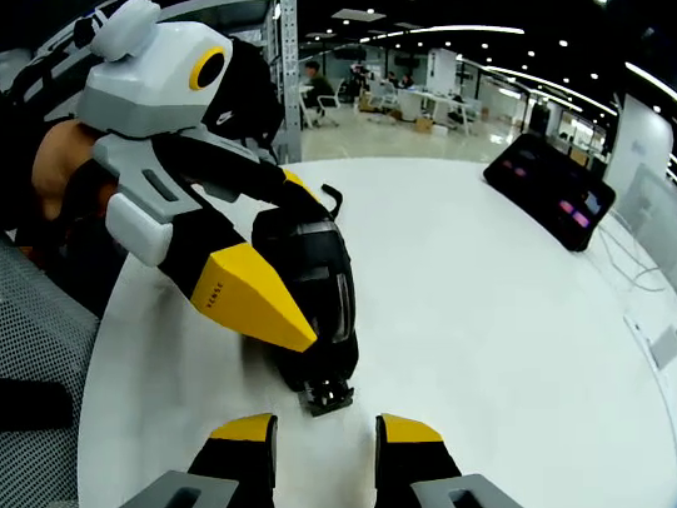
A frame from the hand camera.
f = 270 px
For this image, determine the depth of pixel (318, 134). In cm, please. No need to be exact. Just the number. 309
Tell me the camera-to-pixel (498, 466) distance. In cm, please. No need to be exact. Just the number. 10
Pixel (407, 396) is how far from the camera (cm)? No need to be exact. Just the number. 14
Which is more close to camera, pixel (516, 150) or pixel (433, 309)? pixel (433, 309)
